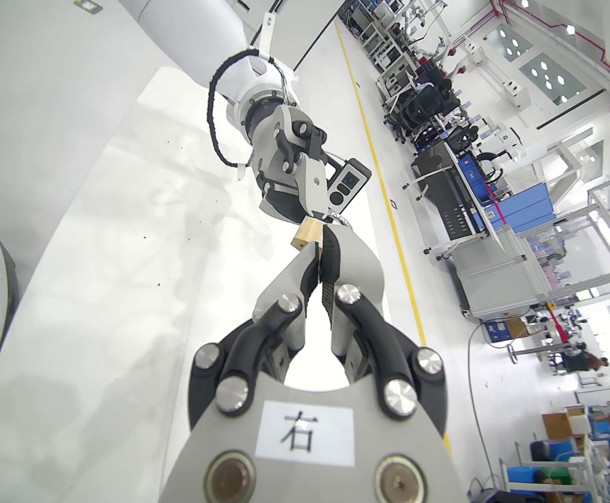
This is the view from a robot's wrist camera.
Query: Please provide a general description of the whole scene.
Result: A grey gripper with a white label bearing a dark character extends over a white surface, with another robotic arm and gripper facing it. A small light-brown block is visible near the fingertips. The background is a bright, cluttered workspace with equipment, chairs, blue containers and a yellow line on the floor.
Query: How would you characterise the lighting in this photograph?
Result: The lighting is bright, and the white surface appears washed out in places.
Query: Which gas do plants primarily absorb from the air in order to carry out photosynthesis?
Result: Plants primarily absorb carbon dioxide for photosynthesis.
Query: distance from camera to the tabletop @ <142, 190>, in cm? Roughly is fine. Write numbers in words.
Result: Thirty-two centimetres
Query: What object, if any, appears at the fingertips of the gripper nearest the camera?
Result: A small light-brown block
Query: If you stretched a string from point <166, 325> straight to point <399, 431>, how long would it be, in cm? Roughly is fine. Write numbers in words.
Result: Twenty-nine centimetres
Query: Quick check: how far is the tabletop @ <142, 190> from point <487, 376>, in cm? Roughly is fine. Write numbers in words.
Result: Three hundred nine centimetres
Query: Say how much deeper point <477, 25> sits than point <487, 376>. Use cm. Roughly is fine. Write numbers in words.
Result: Two hundred eighty-six centimetres
